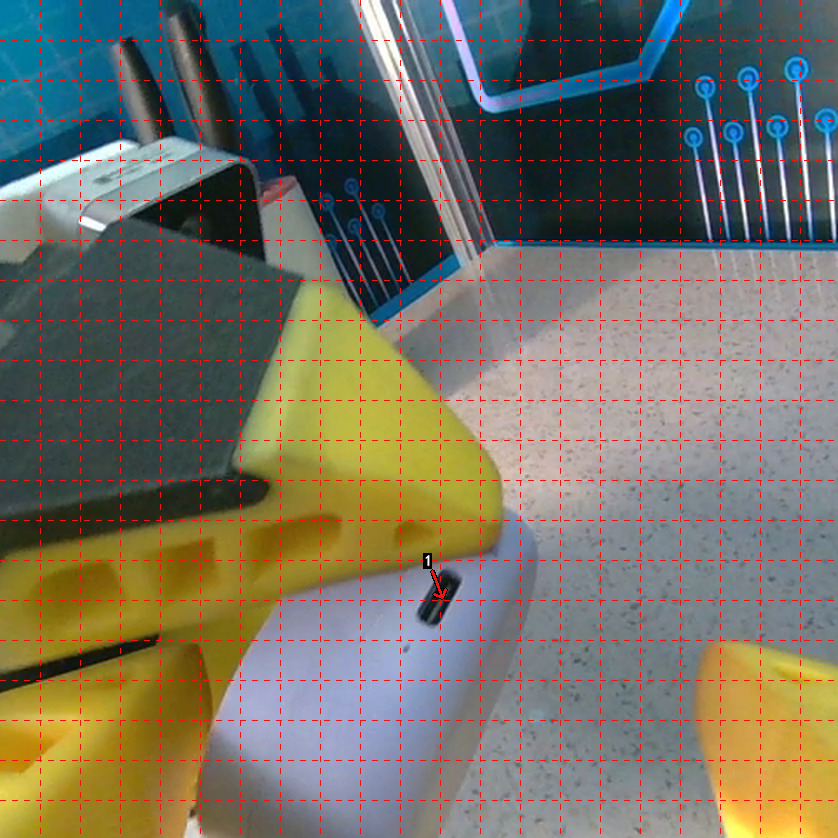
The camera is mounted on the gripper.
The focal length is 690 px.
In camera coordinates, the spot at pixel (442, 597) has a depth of 3.2 inches.
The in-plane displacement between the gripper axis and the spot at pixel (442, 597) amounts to 0.0 inches left and 0.7 inches up.
